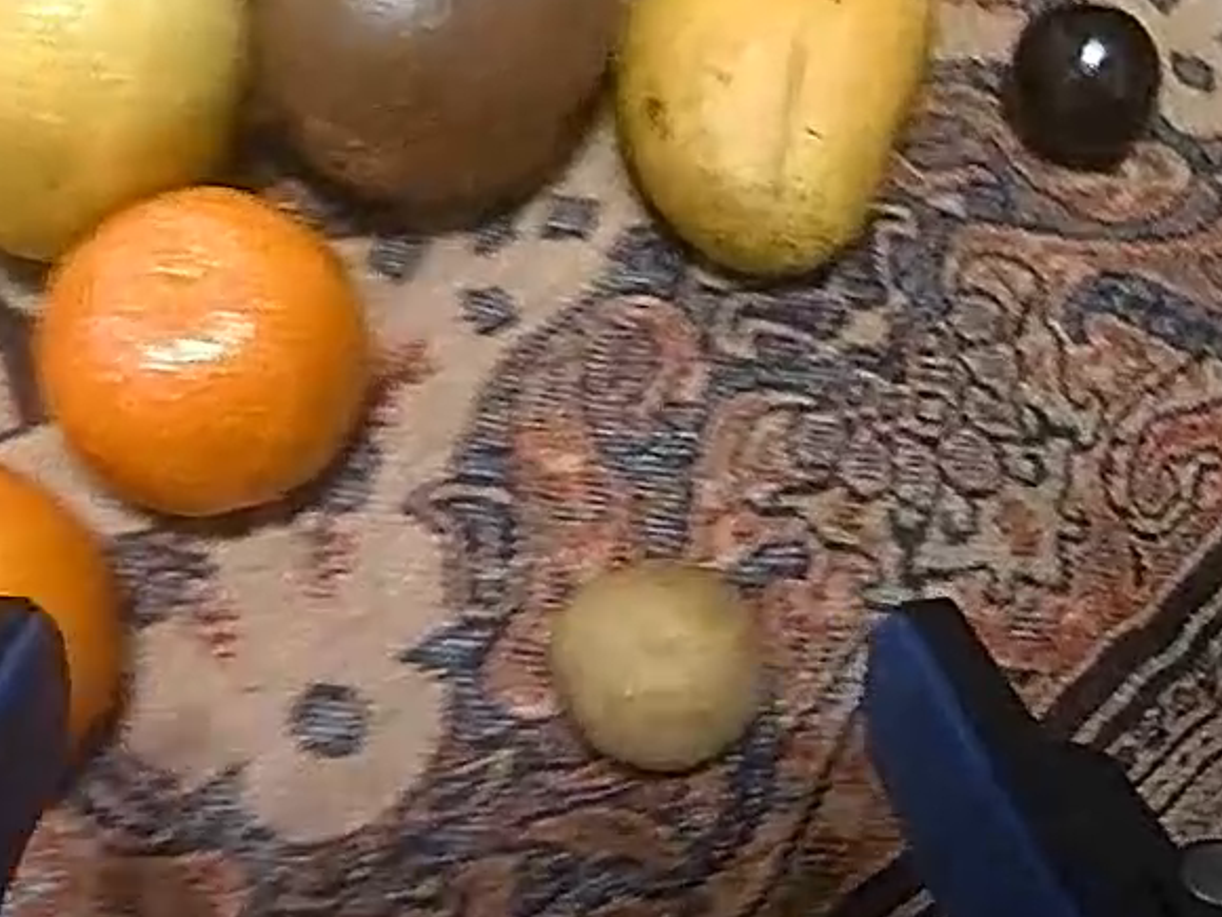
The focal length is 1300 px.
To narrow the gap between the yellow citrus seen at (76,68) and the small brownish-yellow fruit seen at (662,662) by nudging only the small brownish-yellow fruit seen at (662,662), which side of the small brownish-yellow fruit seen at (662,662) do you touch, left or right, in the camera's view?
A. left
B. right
B. right
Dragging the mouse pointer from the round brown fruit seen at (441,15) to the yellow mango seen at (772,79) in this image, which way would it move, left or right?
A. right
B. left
A. right
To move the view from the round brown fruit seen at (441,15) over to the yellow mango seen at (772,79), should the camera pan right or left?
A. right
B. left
A. right
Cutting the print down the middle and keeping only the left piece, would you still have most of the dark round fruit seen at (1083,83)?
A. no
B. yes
A. no
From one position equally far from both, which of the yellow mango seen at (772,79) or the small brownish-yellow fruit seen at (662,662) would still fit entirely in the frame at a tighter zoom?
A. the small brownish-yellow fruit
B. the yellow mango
A. the small brownish-yellow fruit
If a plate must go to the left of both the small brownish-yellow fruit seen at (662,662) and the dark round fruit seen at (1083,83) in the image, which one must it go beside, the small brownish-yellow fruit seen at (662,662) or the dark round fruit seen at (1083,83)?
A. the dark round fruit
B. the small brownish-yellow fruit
B. the small brownish-yellow fruit
